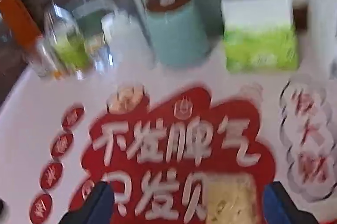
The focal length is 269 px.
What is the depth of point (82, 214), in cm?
9.0
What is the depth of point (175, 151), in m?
0.416
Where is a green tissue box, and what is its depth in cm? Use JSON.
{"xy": [260, 37], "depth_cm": 43.8}
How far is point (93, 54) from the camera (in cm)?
57.0
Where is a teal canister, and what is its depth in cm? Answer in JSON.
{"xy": [179, 31], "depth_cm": 46.1}
